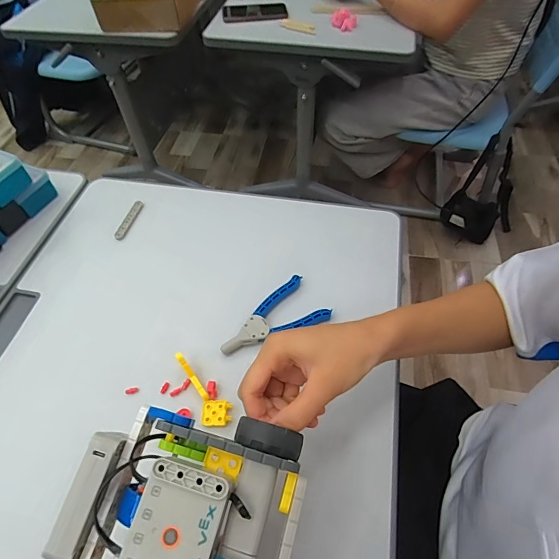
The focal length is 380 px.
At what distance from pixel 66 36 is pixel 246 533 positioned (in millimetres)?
1131

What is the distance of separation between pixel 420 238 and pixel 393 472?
1074 millimetres

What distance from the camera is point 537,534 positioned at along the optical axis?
283 millimetres

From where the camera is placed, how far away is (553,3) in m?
1.026

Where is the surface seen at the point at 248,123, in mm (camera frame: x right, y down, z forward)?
(-139, -713, 1734)

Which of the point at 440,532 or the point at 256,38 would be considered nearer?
the point at 440,532

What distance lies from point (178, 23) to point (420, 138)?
0.736 m

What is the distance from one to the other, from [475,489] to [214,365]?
29.7 centimetres

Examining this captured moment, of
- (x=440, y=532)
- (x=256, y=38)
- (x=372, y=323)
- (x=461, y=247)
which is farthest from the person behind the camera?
(x=461, y=247)

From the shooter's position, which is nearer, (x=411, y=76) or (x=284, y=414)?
(x=284, y=414)

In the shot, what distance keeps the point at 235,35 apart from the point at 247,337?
31.03 inches

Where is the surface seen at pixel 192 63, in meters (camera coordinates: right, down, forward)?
(-0.335, -0.831, 1.459)

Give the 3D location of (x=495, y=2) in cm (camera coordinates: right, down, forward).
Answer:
(52.1, -66.7, 91.9)

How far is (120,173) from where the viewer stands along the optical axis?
1351mm

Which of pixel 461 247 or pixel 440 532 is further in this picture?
pixel 461 247

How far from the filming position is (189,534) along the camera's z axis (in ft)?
0.731

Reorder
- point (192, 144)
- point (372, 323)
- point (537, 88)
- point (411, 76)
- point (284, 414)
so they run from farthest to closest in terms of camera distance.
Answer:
1. point (192, 144)
2. point (411, 76)
3. point (537, 88)
4. point (372, 323)
5. point (284, 414)

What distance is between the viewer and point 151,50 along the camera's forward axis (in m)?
0.950

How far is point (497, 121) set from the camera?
1120 millimetres

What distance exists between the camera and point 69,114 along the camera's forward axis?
1.762 meters

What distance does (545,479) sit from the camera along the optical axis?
0.287 meters

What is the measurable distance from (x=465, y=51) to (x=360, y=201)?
500 millimetres

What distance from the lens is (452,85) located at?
1072 millimetres
